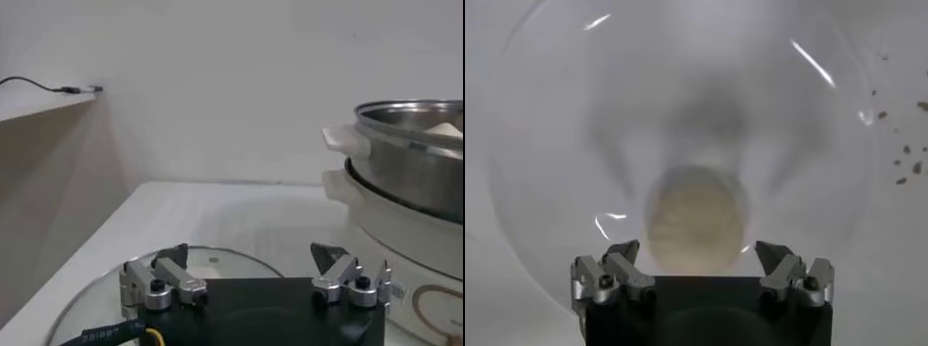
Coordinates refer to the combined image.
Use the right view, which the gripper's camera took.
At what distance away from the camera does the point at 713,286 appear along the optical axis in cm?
15.8

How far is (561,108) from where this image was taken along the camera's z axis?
0.821 feet

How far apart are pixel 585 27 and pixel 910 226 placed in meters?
0.337

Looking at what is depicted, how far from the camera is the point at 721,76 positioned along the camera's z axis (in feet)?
0.867

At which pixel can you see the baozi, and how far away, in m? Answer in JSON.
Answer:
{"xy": [696, 220], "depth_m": 0.271}

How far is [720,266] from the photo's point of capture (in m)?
0.276

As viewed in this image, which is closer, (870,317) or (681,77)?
(681,77)

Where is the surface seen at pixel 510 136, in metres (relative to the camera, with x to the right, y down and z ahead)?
(-0.149, -0.029, 0.240)

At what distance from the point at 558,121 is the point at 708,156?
0.130m

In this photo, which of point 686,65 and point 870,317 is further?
point 870,317

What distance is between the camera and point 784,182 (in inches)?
10.89

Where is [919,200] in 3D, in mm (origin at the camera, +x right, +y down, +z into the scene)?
(207, 26, 295)

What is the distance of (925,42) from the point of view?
28.2 cm

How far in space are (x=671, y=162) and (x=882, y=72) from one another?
0.669 feet

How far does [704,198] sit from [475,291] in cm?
22.0

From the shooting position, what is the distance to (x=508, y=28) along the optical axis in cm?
25.0

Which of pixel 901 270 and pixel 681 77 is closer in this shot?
pixel 681 77

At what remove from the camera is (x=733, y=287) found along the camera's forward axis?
15.7 centimetres
